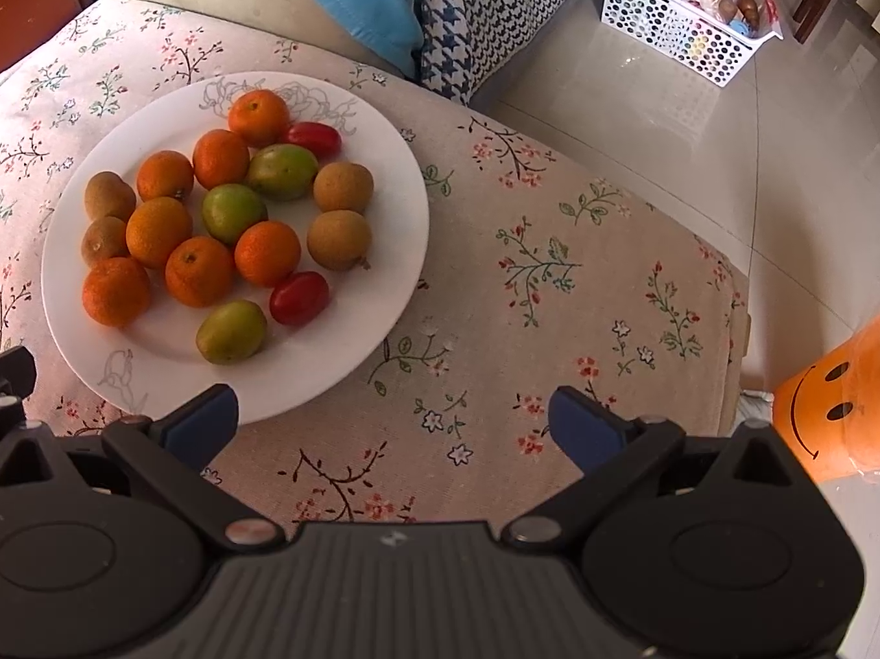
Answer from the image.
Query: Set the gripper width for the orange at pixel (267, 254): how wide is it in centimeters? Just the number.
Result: 3.0
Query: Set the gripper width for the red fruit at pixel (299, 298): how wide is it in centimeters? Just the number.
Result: 2.7
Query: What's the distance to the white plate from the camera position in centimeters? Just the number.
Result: 19.1
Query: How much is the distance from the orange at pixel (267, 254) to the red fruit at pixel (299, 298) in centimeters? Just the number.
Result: 2.3
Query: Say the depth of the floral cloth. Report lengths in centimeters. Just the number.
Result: 23.0
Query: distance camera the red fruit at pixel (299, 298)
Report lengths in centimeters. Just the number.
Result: 19.9
